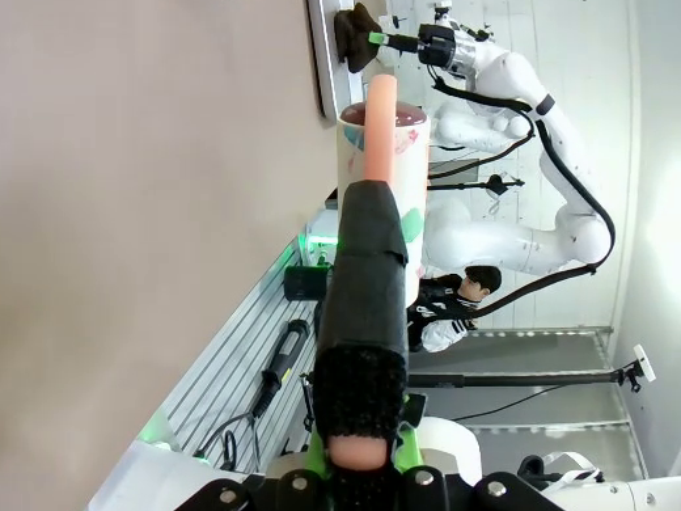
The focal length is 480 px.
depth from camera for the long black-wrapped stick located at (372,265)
0.11 metres
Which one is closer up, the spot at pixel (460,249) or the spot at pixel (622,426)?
the spot at pixel (460,249)
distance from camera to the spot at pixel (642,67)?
3.17 metres
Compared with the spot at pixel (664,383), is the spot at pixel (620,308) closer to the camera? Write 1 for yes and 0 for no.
0
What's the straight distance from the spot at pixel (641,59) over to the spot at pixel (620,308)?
2.31 metres
